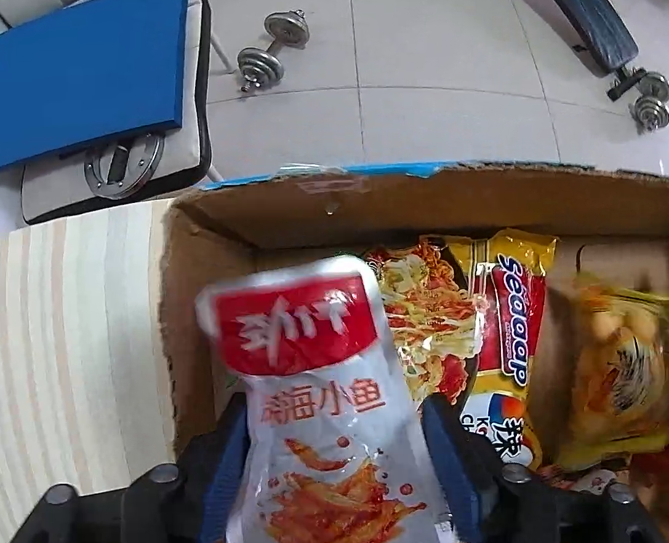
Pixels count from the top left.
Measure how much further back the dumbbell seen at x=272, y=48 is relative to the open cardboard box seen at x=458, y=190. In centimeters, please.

84.5 centimeters

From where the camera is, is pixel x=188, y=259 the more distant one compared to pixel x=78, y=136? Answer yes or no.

No

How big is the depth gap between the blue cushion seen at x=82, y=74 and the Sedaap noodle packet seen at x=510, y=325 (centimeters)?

27.9 centimeters

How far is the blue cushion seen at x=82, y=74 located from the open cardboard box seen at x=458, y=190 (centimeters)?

63.3 centimeters

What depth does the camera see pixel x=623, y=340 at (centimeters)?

15.9 centimeters

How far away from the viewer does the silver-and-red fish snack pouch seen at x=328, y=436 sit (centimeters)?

10.7 centimeters

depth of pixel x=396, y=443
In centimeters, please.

10.7 centimeters

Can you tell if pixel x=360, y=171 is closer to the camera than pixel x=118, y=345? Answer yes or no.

Yes

